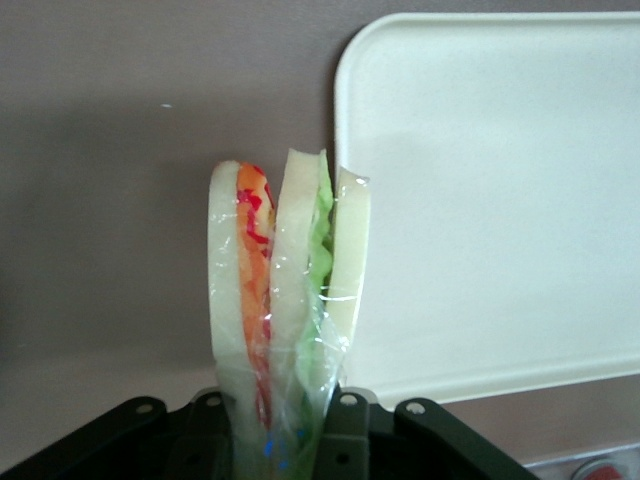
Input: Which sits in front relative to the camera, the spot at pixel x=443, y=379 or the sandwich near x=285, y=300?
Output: the sandwich near x=285, y=300
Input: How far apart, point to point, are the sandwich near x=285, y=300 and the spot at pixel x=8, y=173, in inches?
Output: 7.1 inches
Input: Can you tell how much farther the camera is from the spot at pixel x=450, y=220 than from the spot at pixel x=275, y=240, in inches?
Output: 5.1 inches
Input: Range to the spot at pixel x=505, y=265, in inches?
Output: 10.7 inches
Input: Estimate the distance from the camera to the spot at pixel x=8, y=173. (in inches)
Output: 7.8 inches
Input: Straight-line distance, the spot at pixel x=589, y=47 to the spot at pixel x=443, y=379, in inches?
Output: 9.5 inches
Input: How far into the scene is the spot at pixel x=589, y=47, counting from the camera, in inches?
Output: 8.6 inches
